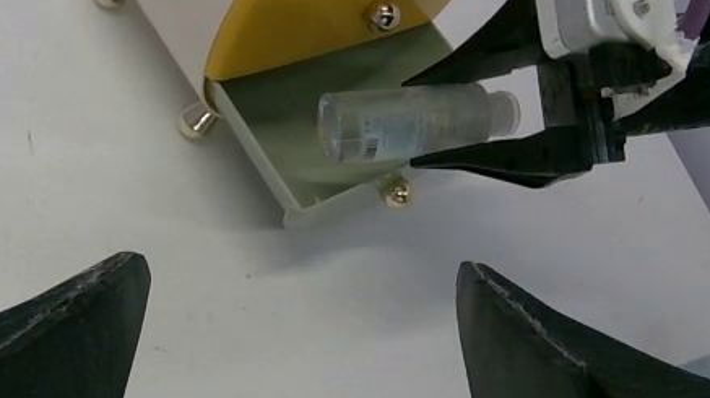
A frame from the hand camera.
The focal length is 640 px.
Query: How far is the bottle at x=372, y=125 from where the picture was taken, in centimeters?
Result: 34.0 centimeters
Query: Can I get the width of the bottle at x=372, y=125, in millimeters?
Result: 37 millimeters
